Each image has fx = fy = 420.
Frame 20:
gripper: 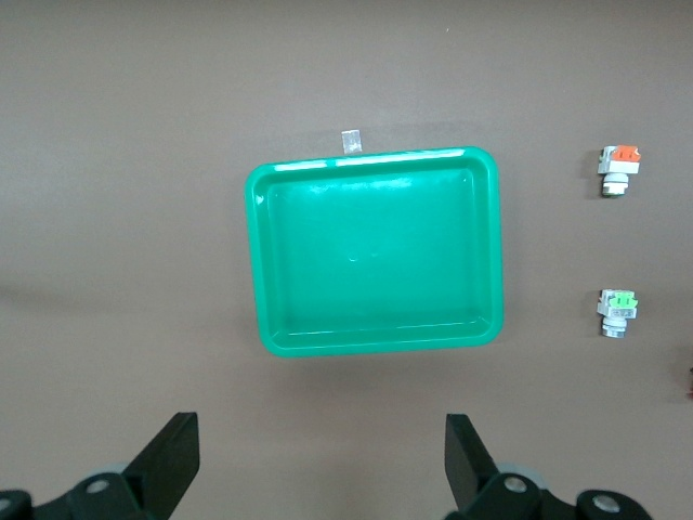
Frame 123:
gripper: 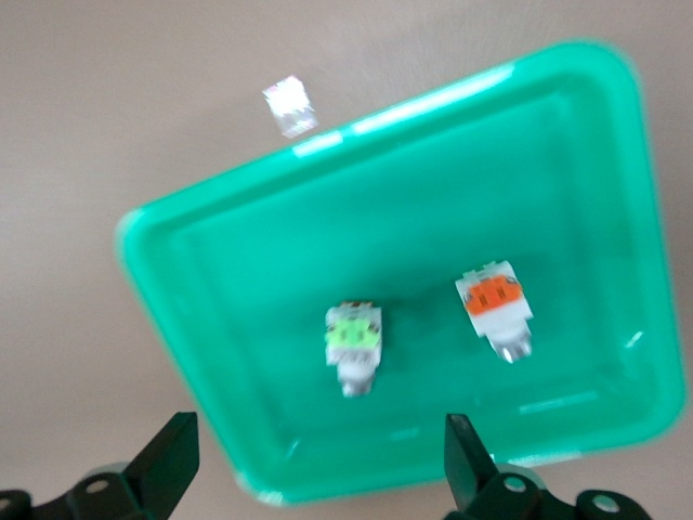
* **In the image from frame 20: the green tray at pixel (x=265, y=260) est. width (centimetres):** 32.8
